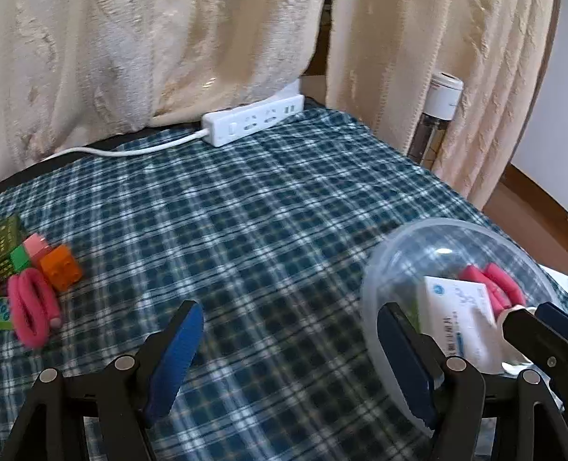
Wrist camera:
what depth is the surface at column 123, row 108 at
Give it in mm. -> 339 mm
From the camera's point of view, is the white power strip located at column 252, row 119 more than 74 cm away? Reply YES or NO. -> NO
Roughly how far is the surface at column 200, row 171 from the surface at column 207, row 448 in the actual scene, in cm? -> 30.2 cm
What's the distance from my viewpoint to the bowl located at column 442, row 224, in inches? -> 10.2 in
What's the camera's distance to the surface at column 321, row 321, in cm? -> 21.4 cm
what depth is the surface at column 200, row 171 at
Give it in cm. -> 34.7 cm
